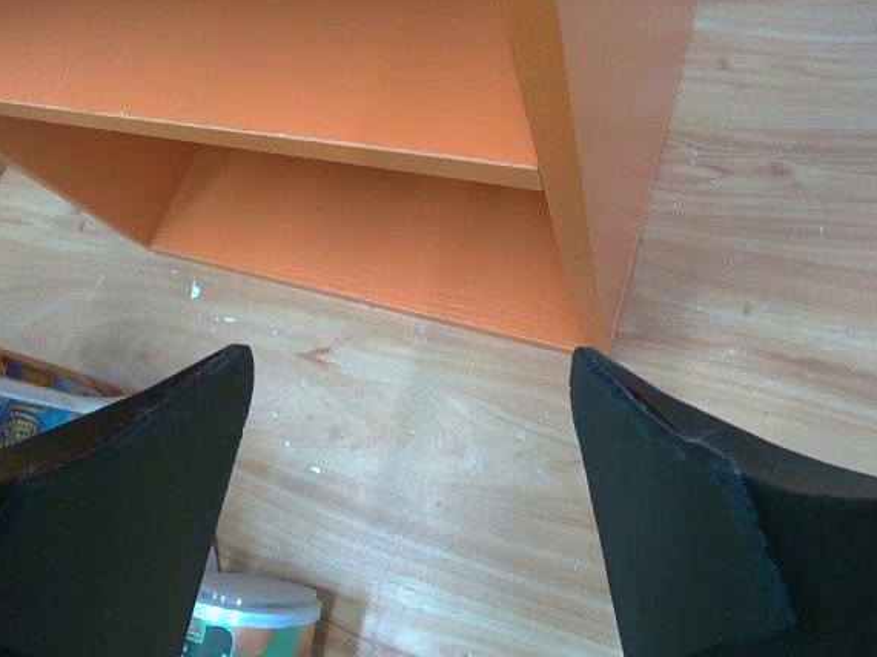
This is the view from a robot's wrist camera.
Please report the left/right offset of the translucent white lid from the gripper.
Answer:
8.7 cm to the left.
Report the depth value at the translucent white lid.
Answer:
27.2 cm.
